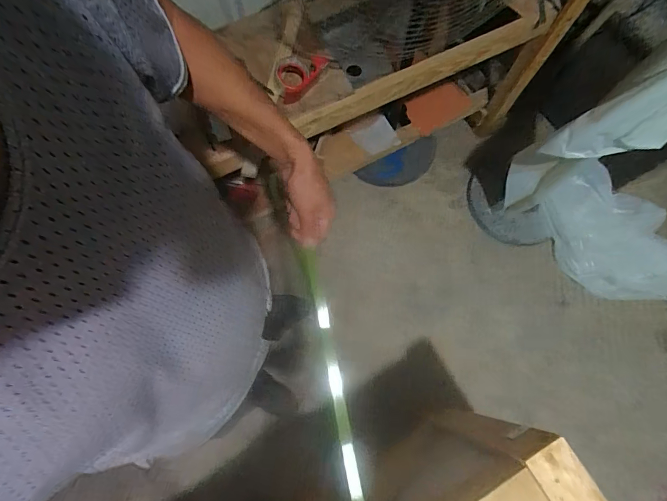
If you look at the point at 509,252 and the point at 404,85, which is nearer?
the point at 404,85

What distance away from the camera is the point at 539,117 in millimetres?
1710

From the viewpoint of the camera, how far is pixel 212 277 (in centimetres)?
32.3

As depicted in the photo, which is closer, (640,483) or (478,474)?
(478,474)

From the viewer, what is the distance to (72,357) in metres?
0.216

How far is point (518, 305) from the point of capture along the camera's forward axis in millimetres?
1476

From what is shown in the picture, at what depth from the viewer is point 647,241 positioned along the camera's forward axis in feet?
4.848

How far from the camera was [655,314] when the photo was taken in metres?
1.501

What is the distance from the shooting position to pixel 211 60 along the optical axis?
1.531ft

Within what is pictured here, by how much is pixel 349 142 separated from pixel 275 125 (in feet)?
3.361

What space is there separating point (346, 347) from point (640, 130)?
3.641 ft

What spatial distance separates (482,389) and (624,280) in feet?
2.422

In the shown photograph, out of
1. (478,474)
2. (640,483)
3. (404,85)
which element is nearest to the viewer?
(478,474)

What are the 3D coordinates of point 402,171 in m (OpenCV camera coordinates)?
(0.284, -0.322, 1.539)

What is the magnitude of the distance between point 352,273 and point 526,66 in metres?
0.966

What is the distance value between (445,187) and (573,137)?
646mm

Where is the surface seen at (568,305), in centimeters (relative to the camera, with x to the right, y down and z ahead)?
(92.6, 21.6, 147.9)

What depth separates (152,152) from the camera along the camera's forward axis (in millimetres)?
255

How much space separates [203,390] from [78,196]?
0.222 m

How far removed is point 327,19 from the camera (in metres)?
1.113

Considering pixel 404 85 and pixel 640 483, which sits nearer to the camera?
pixel 404 85

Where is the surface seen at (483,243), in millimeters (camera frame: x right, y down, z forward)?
(623, -27, 1555)

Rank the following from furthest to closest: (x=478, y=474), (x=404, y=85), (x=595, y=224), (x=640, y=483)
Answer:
1. (x=595, y=224)
2. (x=640, y=483)
3. (x=404, y=85)
4. (x=478, y=474)
